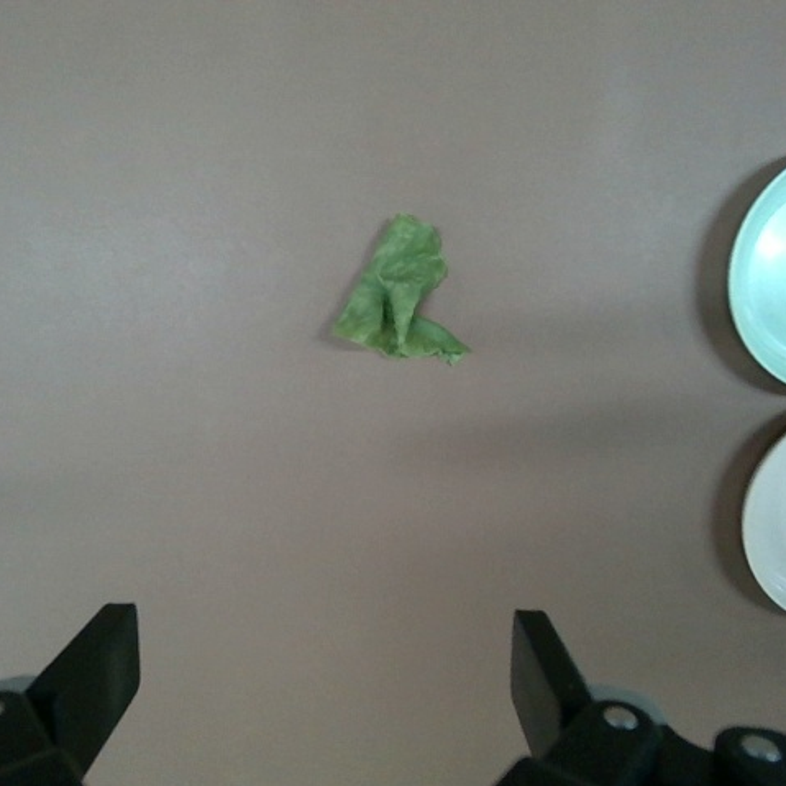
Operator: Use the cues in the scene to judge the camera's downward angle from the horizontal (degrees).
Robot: about 81°
